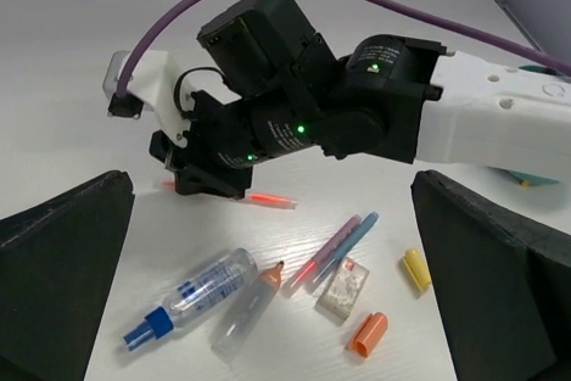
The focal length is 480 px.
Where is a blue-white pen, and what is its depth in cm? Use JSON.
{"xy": [353, 240], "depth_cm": 50.4}
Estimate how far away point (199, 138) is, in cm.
39.2
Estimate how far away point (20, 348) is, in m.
0.091
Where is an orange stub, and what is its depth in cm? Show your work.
Location: (368, 331)
Opposite edges: (355, 354), (383, 313)
Size in pixels = sqrt((383 - 355)^2 + (354 - 313)^2) = 50 px
True size ≈ 4.5 cm
Depth = focal length * true size / size in pixels = 480 * 4.5 / 50 = 43.2 cm
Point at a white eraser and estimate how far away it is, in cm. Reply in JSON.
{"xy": [343, 289], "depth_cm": 46.2}
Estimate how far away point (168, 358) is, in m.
0.395
